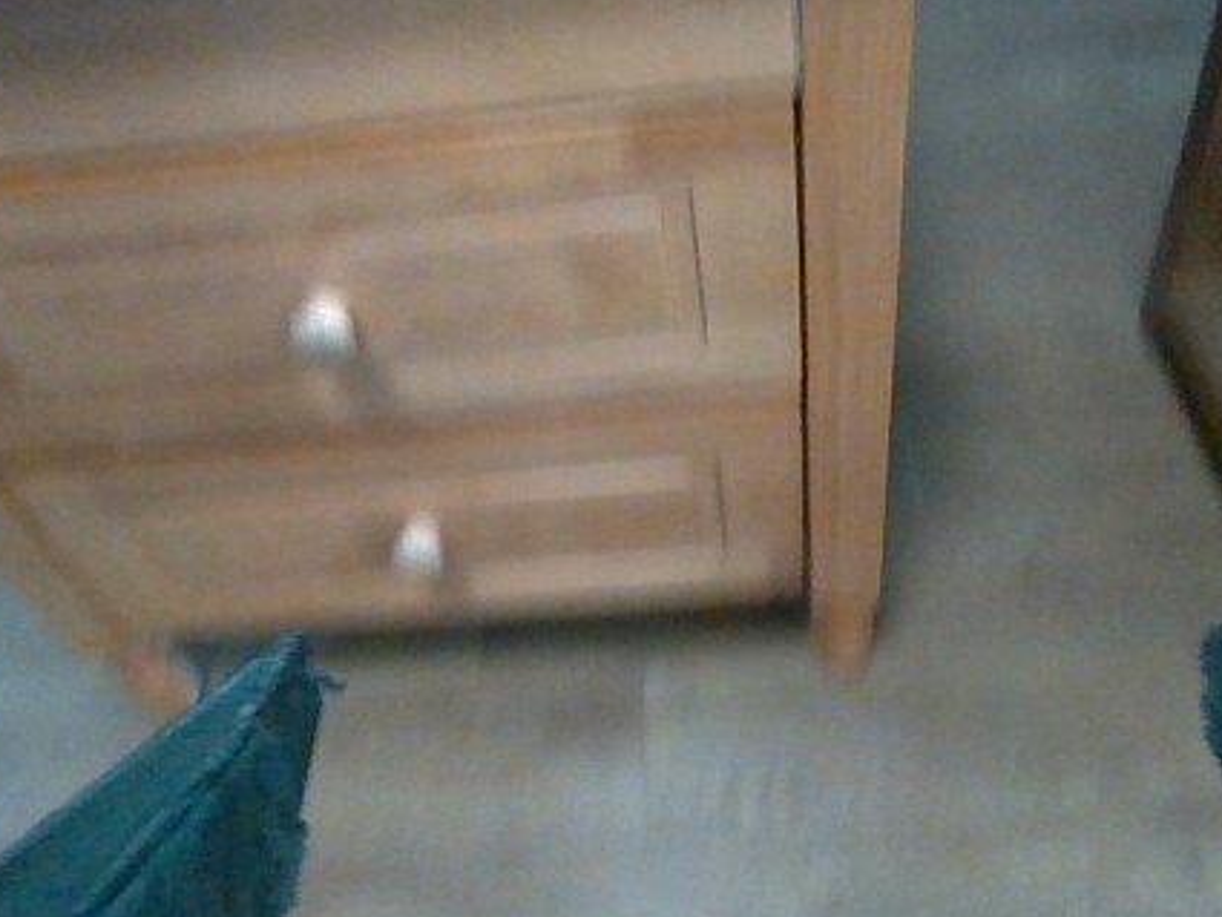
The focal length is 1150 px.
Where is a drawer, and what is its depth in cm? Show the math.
Position in the image: (651, 507)
Edges: (69, 565), (799, 495)
Span in the image = √((799 - 69)² + (565 - 495)²) = 733 px
Actual span ≈ 37.3 cm
Distance = focal length · actual span / span in the image = 1150 · 37.3 / 733 = 58.5 cm
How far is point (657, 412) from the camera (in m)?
0.507
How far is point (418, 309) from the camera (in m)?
0.461
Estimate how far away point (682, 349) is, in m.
0.479
